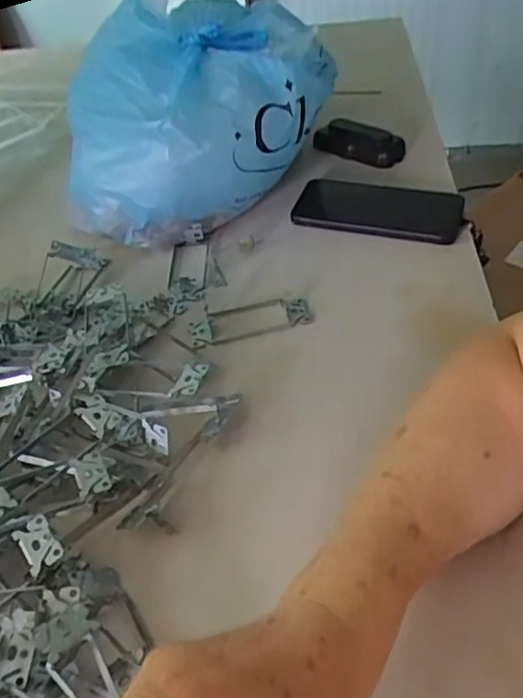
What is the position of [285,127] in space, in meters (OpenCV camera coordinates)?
(0.023, -0.211, 0.580)

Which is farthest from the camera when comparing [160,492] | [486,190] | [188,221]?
[486,190]

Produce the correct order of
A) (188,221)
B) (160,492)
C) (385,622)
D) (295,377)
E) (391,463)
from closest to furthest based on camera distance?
(385,622) < (391,463) < (160,492) < (295,377) < (188,221)

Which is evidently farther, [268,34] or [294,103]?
[268,34]

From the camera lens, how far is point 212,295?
1.876ft

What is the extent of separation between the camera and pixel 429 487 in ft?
1.046

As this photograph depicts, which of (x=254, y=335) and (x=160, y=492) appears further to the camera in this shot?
(x=254, y=335)

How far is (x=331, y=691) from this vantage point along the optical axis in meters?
0.246

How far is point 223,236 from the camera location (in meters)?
0.624

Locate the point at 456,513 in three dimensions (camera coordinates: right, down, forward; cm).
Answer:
(10.2, 8.6, 32.7)

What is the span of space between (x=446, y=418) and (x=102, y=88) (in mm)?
469

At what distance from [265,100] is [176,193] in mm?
121

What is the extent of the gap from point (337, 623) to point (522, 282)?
952mm

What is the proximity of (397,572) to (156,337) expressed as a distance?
0.965ft

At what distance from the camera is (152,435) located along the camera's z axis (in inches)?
16.79

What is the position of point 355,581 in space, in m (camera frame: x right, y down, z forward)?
(0.043, 0.106, 0.283)

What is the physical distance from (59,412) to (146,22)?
0.423m

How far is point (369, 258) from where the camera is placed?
583 millimetres

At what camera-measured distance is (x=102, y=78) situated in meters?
0.602

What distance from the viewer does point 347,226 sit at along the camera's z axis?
61.7 centimetres

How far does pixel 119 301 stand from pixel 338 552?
30.7cm

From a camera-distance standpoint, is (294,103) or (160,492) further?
(294,103)

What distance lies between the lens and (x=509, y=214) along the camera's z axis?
1.169m
